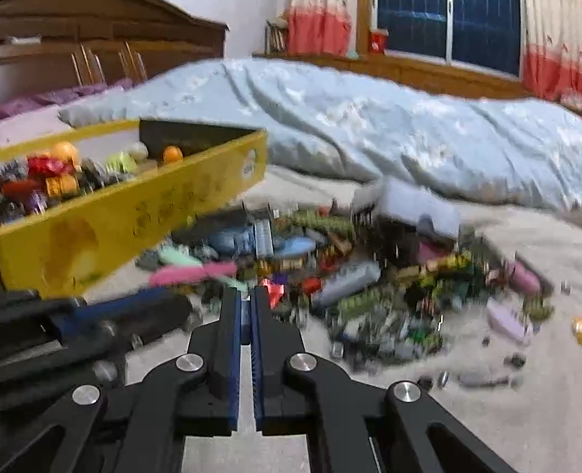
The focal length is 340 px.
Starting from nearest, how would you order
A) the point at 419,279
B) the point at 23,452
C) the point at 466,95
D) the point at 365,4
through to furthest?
the point at 23,452, the point at 419,279, the point at 466,95, the point at 365,4

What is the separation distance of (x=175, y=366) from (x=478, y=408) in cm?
21.8

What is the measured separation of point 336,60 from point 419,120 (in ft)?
6.404

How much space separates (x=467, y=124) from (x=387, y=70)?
6.166ft

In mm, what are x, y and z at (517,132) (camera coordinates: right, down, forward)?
(549, -226, 636)

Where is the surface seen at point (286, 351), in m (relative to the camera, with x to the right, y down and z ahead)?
(-0.001, 0.032, 0.090)

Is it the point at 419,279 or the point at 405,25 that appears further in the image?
the point at 405,25

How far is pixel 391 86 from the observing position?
895 mm

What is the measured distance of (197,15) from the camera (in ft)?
5.535

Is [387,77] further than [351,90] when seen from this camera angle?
Yes

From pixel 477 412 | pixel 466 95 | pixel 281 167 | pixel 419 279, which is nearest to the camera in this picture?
pixel 477 412

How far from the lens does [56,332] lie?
4.25 inches

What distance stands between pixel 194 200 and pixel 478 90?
8.041 feet

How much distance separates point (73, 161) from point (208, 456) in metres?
0.347

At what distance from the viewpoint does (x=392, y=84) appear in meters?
0.921

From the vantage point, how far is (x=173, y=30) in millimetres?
1495

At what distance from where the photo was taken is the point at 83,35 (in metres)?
1.013

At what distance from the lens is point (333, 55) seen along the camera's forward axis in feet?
7.507

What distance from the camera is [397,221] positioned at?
1.023 ft

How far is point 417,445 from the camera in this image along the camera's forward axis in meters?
0.055

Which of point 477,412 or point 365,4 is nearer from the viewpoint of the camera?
point 477,412

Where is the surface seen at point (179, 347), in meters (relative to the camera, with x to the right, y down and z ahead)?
(-0.080, 0.083, 0.229)

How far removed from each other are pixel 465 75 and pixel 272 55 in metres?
1.557
